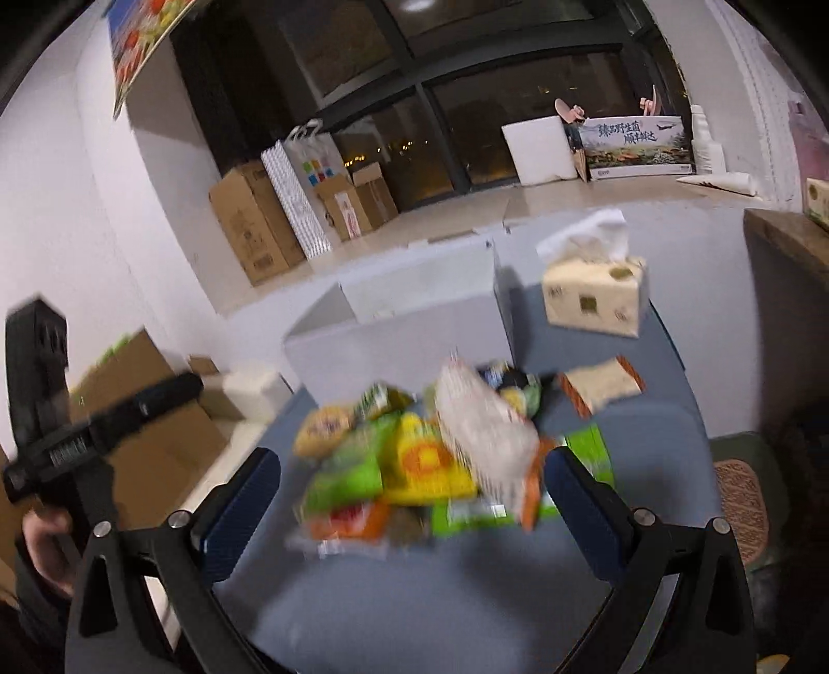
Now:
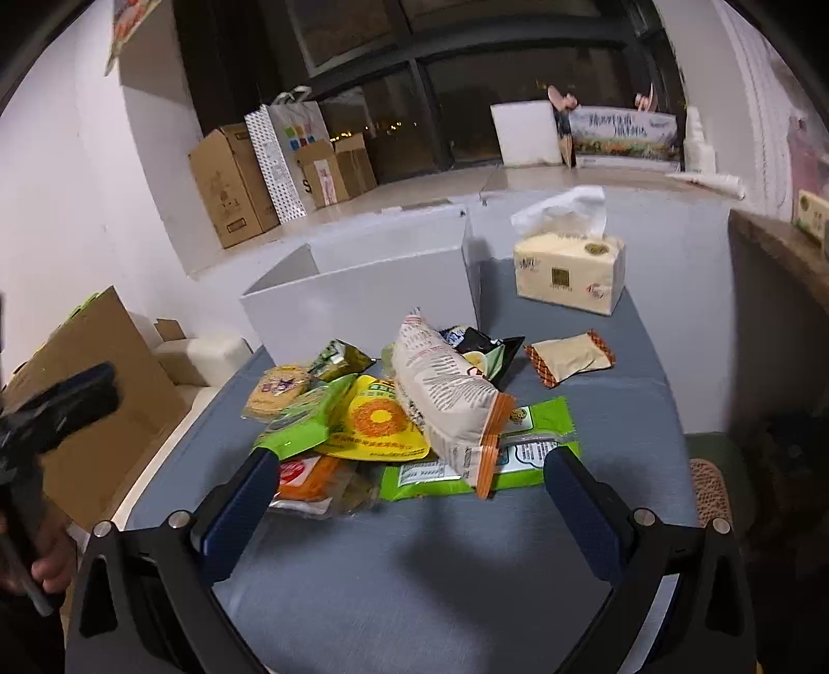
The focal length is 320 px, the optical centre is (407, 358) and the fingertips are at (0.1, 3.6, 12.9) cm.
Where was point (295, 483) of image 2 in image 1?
[353, 524]
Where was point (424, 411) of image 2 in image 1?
[469, 452]
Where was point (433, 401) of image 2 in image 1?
[478, 443]
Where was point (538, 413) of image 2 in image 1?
[574, 444]
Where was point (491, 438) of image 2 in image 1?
[534, 476]
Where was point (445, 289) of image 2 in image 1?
[480, 328]
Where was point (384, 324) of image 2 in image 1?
[423, 363]
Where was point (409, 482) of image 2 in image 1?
[458, 515]
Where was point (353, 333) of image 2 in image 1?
[393, 374]
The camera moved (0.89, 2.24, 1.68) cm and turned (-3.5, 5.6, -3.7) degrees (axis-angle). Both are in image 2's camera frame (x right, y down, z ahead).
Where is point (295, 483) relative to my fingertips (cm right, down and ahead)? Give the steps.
In image 1: (353, 524)
Lens distortion: too large to triangulate
Depth by eye ≈ 18.9 cm
Right of the camera ≈ -7.4 cm
Down from the camera ≈ 8.2 cm
From the fingertips = (right, down, depth) - fingertips = (-7.4, 8.2, 18.9) - (0.1, 3.6, 12.9) = (-7.5, 4.6, 6.0) cm
Is that point where the fingertips would close? no
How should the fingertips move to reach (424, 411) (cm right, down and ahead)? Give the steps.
In image 1: (469, 452)
Lens distortion: too large to triangulate
Depth by eye ≈ 21.1 cm
Right of the camera = (x - centre x) * depth / focal length = (424 - 407) * 21.1 / 320 = 1.1 cm
Down from the camera = (y - centre y) * depth / focal length = (411 - 358) * 21.1 / 320 = 3.5 cm
From the fingertips = (right, down, depth) - fingertips = (1.1, 3.5, 21.1) - (0.1, 3.6, 12.9) = (1.0, -0.1, 8.2) cm
Is that point where the fingertips would close? no
